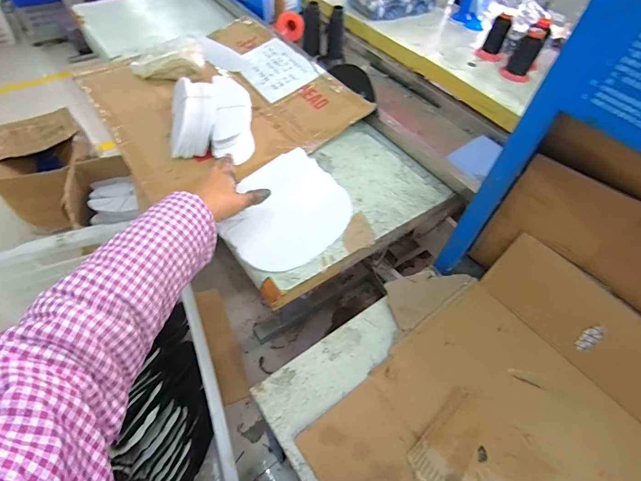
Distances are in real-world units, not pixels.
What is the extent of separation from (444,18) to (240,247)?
37.62 inches

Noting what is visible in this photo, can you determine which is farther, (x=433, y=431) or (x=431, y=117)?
(x=431, y=117)

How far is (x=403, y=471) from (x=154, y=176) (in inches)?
23.46

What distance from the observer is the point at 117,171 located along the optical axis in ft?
4.22

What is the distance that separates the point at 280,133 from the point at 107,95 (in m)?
0.43

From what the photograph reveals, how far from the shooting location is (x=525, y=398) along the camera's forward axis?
0.51m

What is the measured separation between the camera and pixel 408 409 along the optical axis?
47.7cm

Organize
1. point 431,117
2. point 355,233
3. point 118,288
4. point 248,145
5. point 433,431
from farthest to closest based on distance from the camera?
point 431,117, point 248,145, point 355,233, point 433,431, point 118,288

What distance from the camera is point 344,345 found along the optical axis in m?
0.53

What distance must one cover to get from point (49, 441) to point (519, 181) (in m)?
0.56

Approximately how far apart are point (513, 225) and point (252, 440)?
0.93 m

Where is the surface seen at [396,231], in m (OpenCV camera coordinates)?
(0.132, -0.016, 0.614)

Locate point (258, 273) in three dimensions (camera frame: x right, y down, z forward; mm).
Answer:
(-94, 50, 533)

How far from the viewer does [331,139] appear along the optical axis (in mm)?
736

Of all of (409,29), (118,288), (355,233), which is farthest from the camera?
(409,29)

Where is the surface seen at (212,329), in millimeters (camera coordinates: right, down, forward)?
(-277, 228, 908)

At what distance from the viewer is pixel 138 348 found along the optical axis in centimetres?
33.8

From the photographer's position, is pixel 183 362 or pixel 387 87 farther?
pixel 387 87

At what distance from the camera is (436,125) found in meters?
0.79

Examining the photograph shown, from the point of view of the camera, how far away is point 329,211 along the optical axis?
616mm

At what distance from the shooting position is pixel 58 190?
1262mm

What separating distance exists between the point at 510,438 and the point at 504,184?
0.33 metres

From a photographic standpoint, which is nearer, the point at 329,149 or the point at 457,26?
the point at 329,149
